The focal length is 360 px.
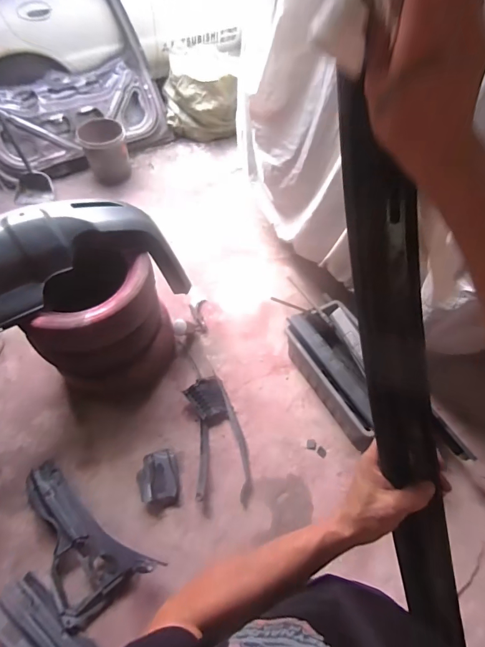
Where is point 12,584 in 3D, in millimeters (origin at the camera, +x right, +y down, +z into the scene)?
(-781, 885, 1211)

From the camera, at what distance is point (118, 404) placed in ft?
4.992

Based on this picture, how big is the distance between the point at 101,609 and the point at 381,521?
4.008 ft

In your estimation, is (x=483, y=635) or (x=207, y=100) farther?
(x=207, y=100)

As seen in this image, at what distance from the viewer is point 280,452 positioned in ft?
4.995

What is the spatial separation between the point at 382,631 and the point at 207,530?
980 mm

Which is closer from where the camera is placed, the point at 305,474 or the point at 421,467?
the point at 421,467

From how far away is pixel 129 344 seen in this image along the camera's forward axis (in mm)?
1487

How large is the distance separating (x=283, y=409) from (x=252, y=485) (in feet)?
1.128

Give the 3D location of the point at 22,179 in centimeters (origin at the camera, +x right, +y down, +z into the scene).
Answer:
(-136.3, -89.5, 221.5)

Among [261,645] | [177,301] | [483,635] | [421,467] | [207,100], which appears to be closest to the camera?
[261,645]

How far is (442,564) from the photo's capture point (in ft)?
1.552

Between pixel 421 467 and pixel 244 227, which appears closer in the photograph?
pixel 421 467

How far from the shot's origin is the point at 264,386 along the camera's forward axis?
5.354 feet

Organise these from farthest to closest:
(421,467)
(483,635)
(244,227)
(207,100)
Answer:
(207,100)
(244,227)
(483,635)
(421,467)

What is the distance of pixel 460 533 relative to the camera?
54.85 inches

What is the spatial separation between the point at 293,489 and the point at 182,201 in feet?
6.201

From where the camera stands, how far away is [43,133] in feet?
7.585

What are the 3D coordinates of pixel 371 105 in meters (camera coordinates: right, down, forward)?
(0.101, -0.172, 0.281)

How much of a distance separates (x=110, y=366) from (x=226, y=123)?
1.937 metres

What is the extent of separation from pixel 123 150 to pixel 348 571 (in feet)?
8.232

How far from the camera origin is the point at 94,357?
57.32 inches

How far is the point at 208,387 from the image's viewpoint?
62.63 inches
